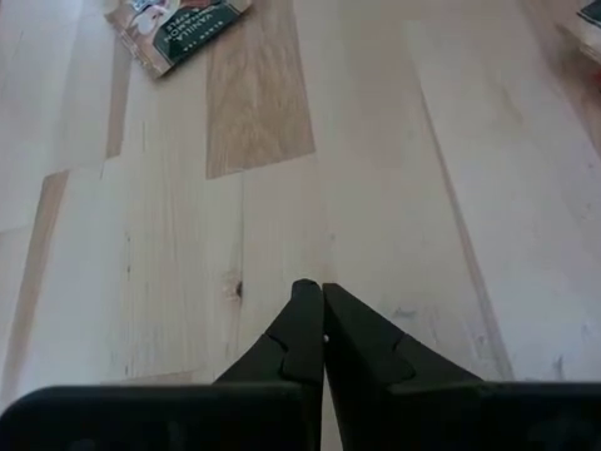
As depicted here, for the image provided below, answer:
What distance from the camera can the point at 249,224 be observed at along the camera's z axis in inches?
5.93

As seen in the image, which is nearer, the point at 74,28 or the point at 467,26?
the point at 467,26

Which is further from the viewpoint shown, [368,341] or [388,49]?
[388,49]

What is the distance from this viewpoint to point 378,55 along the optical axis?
17.0 centimetres

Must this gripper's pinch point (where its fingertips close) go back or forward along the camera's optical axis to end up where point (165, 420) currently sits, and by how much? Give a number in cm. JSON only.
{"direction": "back", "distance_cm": 7.4}

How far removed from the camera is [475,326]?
118 mm

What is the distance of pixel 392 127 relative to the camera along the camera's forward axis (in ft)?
0.503

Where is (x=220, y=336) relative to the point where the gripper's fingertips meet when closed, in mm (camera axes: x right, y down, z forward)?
(-32, 18, 25)

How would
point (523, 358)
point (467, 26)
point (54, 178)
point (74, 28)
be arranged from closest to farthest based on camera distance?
point (523, 358), point (467, 26), point (54, 178), point (74, 28)

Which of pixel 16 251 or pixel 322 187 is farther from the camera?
pixel 16 251

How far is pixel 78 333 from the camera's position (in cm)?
14.9

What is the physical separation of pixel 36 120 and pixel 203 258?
142 millimetres

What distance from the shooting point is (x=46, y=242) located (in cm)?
17.3

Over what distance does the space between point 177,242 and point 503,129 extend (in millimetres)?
125

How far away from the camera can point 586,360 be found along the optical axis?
0.108 m

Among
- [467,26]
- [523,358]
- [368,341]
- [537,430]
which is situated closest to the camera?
[537,430]

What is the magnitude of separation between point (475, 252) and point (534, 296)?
0.064ft

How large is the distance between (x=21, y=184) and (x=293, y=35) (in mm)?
151

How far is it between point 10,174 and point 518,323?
0.758 ft

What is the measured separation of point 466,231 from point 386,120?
52 millimetres

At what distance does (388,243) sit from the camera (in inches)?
5.29

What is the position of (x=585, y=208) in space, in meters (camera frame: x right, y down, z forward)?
(0.085, -0.005, 0.124)

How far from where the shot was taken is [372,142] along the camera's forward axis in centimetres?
15.3

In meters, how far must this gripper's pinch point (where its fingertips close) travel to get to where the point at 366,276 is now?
0.027

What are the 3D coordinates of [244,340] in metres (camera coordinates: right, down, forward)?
(-0.018, 0.038, 0.132)

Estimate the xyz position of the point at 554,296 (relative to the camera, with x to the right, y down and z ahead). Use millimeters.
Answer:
(71, 20, 116)

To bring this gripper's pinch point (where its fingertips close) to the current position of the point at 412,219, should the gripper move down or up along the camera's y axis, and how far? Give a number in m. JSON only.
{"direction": "up", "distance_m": 0.021}
